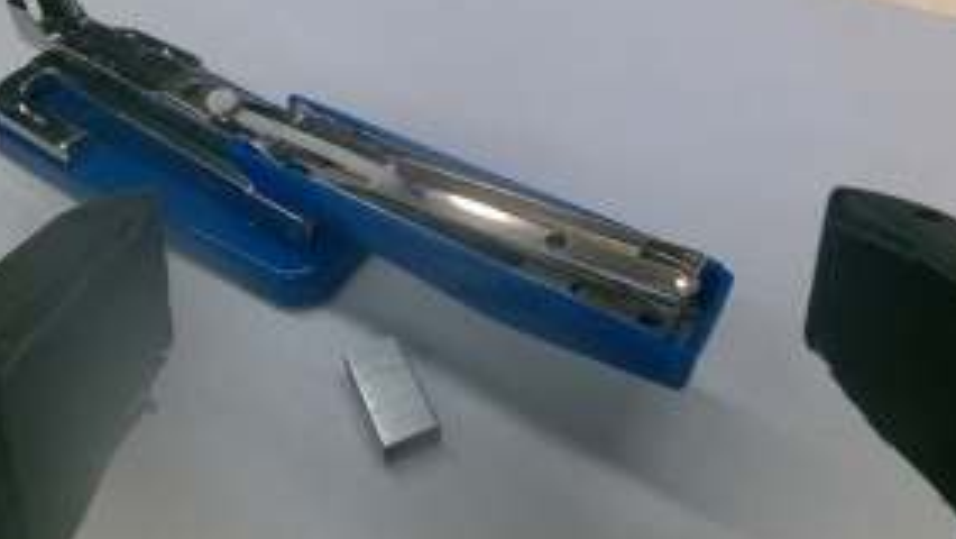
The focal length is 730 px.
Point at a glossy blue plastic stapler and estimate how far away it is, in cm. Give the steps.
Pixel: (297, 190)
Endpoints: (303, 304), (375, 129)
Apparent span = sqrt((375 - 303)^2 + (304 - 129)^2) = 189 px
True span ≈ 4.5 cm
Distance = focal length * true span / apparent span = 730 * 4.5 / 189 = 17.4 cm
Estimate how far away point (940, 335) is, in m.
0.07
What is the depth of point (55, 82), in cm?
21.3
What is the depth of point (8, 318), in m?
0.06
